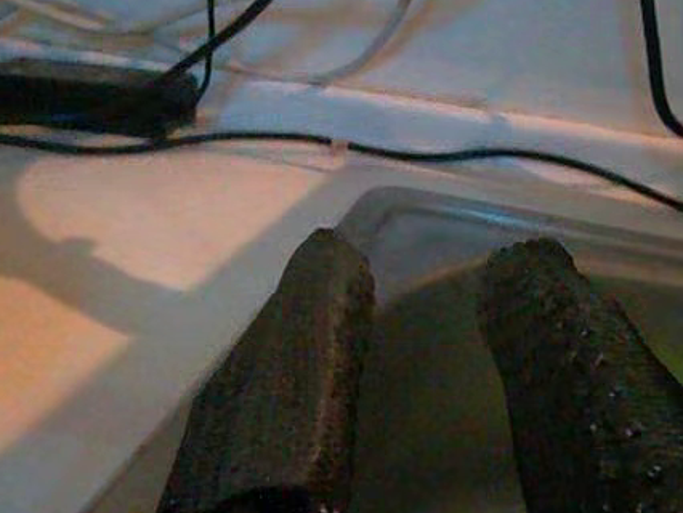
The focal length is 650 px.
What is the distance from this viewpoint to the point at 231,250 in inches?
11.26

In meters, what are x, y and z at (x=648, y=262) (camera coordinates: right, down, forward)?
(0.149, 0.003, 0.303)

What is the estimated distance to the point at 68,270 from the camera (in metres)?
0.261

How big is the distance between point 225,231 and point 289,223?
0.105ft

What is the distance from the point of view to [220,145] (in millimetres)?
401

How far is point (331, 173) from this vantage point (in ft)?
1.220

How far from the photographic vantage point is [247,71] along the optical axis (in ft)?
1.356

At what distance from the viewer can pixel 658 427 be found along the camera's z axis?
0.204 feet

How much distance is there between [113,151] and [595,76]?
281mm

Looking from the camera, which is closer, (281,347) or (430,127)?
(281,347)

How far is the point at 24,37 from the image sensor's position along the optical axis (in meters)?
0.447

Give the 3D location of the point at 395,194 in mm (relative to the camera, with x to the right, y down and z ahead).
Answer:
(29, -34, 347)

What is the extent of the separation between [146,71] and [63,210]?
14.8cm

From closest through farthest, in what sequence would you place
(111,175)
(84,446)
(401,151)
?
(84,446)
(111,175)
(401,151)

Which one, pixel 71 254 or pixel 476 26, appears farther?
pixel 476 26

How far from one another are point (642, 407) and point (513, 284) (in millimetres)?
30

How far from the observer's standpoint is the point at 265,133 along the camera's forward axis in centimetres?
40.1

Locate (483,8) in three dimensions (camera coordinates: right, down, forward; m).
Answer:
(0.080, -0.141, 0.352)

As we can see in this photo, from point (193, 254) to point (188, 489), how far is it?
0.735 ft

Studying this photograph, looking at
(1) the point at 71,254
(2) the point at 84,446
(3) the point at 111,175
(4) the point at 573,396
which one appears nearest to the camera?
(4) the point at 573,396

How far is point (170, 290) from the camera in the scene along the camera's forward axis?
0.832ft

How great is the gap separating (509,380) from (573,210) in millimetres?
281

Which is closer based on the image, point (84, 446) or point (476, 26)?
point (84, 446)
